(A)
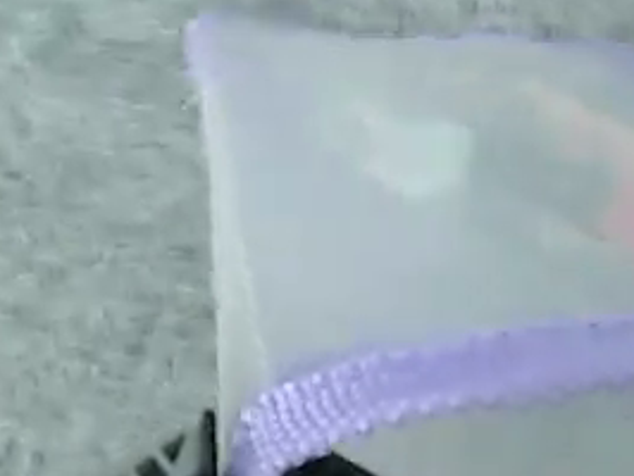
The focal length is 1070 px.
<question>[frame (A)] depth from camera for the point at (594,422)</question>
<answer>around 0.284 m</answer>
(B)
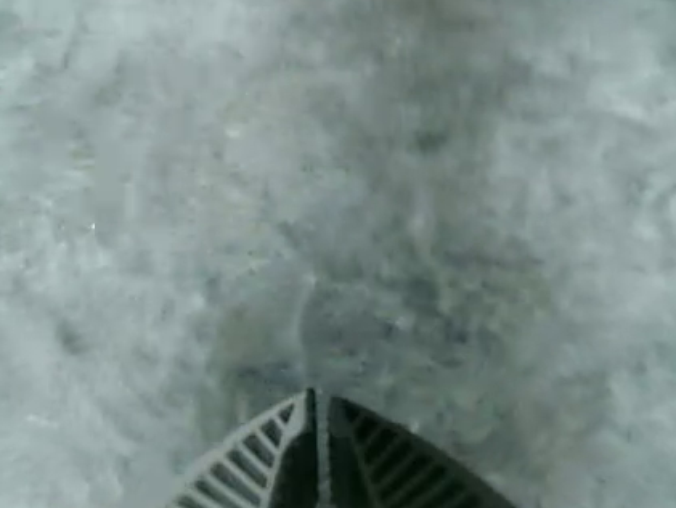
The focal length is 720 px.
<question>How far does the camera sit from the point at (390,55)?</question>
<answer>around 0.144 m</answer>
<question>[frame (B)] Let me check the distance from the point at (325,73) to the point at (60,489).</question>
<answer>around 0.091 m</answer>
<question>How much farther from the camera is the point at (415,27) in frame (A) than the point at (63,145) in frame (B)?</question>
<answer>0.167 m</answer>
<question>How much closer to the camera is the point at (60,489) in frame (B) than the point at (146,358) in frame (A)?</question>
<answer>0.160 m</answer>
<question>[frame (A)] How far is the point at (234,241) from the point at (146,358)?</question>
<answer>around 0.041 m</answer>
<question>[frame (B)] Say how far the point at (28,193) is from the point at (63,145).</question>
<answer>around 0.011 m</answer>
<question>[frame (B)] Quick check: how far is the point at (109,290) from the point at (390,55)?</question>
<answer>around 0.069 m</answer>
